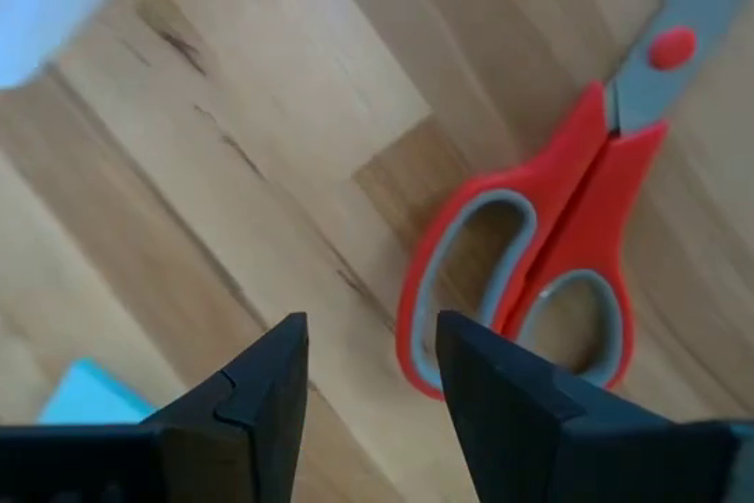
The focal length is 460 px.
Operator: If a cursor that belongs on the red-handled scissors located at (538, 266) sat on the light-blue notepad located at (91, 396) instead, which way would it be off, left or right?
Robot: Left
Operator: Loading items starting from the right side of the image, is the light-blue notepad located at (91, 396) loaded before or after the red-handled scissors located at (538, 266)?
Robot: After
